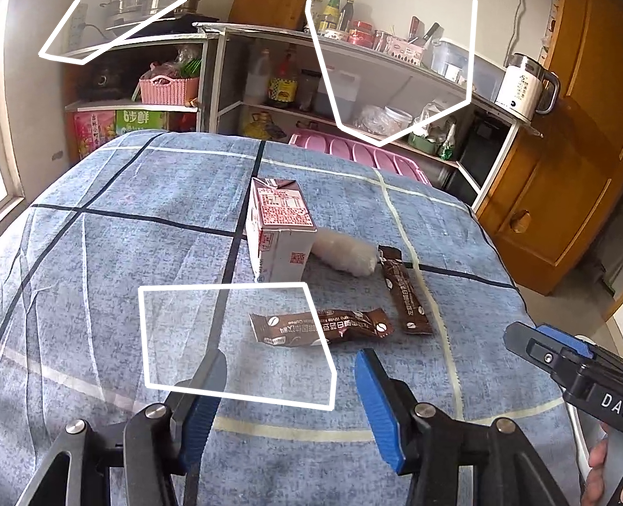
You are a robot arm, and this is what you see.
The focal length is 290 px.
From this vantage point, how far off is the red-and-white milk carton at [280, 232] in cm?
17.9
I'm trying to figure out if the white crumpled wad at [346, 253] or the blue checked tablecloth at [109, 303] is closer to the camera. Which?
blue checked tablecloth
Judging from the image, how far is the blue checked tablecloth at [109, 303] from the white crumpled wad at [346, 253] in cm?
18.1
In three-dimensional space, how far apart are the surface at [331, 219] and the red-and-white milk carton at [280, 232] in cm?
12.2
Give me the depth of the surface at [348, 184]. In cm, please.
35.8
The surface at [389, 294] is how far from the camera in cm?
23.1
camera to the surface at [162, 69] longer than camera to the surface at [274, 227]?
Yes.
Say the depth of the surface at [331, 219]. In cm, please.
29.2
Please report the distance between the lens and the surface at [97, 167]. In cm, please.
27.9
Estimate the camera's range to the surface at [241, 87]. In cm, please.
102.9
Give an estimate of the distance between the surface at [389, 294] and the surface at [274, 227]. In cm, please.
11.3
